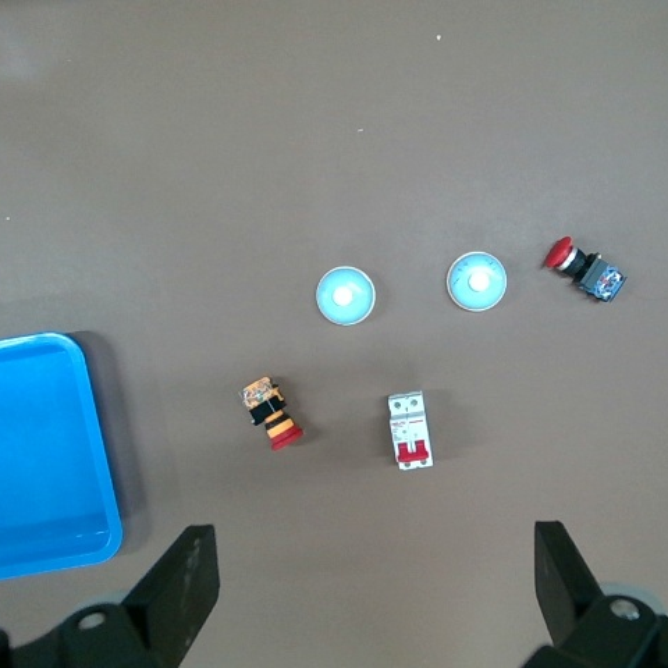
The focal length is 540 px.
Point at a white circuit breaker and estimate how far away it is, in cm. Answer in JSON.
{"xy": [412, 446], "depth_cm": 54.7}
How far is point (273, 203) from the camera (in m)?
0.59
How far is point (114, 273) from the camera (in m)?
0.60
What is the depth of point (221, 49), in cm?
57.5
